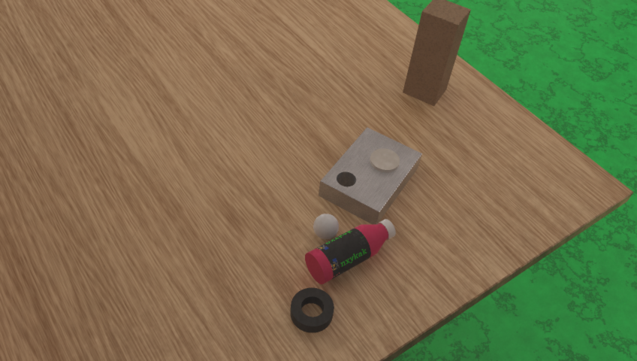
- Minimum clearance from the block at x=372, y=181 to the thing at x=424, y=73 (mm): 168
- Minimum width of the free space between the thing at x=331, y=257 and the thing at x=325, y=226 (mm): 12
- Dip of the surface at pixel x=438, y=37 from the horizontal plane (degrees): 90
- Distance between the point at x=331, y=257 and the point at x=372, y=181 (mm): 175
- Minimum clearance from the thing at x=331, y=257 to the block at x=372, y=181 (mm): 11
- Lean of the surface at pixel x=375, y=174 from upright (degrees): 89
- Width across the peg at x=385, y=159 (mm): 50
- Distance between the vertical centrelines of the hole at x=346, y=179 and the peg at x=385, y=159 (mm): 80
